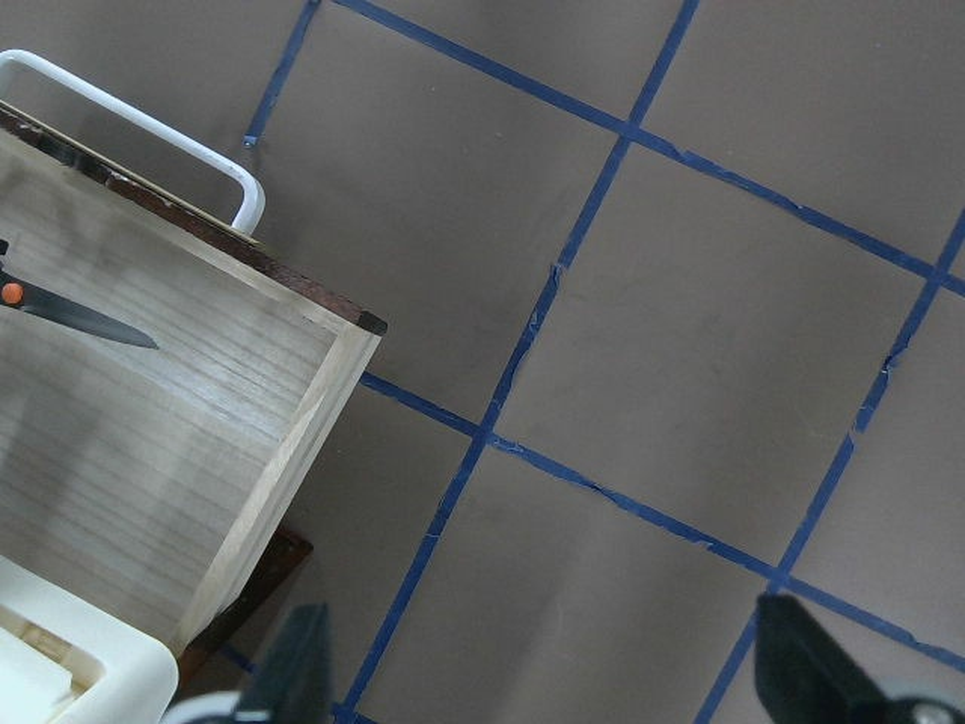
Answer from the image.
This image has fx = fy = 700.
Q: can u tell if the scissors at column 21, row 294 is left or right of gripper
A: My answer: left.
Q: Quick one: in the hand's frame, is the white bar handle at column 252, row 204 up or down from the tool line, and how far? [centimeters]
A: Go 12.2 cm up.
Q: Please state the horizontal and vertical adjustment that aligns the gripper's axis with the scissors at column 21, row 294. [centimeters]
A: You'd move 23.9 cm left and 7.4 cm up.
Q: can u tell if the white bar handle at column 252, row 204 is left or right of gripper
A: My answer: left.
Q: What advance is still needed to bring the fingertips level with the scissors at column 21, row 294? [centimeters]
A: 18.7 cm.
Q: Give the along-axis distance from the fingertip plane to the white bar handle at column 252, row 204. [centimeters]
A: Estimated 21.8 cm.
